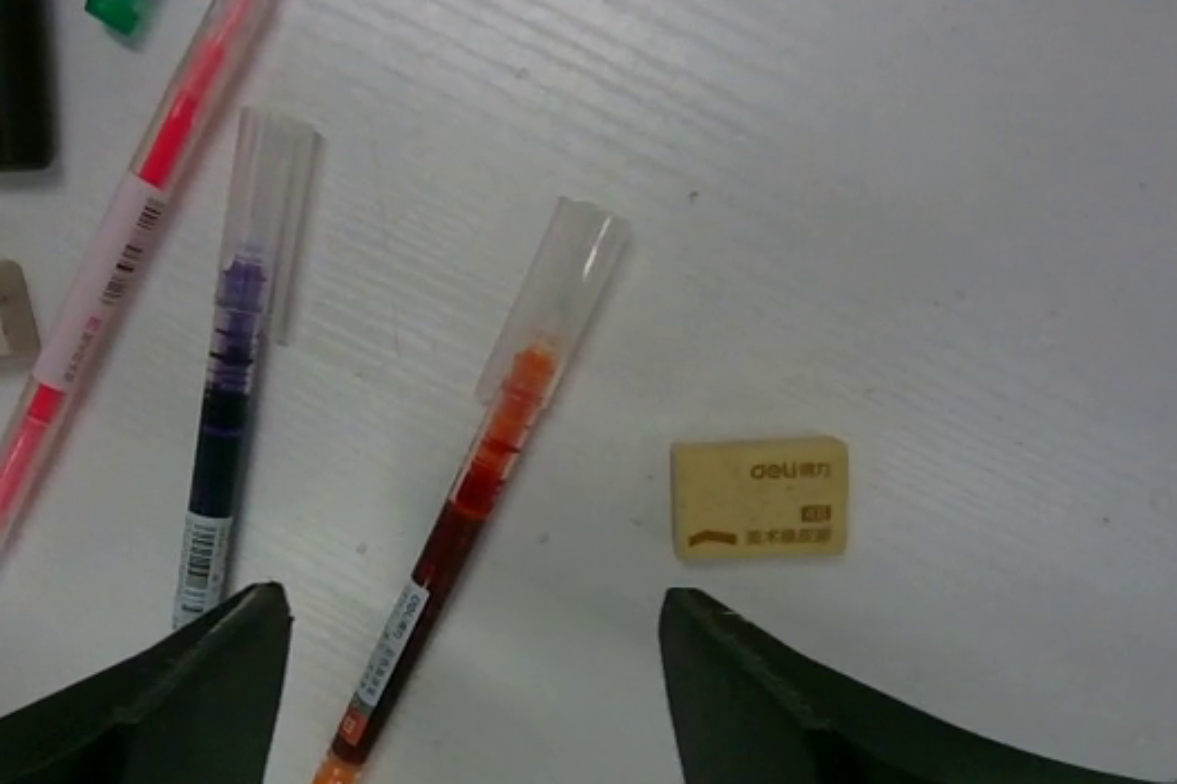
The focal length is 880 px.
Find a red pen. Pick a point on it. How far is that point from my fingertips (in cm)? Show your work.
Where the fingertips would meet: pixel (470, 606), depth ≈ 14.9 cm
Red pen: pixel (108, 273), depth ≈ 18.1 cm
Ahead = object depth − fingertip depth = 18.1 − 14.9 = 3.2 cm
Right of the fingertips ≈ -7.5 cm
Down from the fingertips ≈ -6.4 cm
Total distance = √(ahead² + right² + down²) = √(3.2² + (-7.5)² + (-6.4)²) = 10.4 cm
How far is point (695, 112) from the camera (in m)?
0.17
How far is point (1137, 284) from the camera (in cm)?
16.2
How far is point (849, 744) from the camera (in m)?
0.08
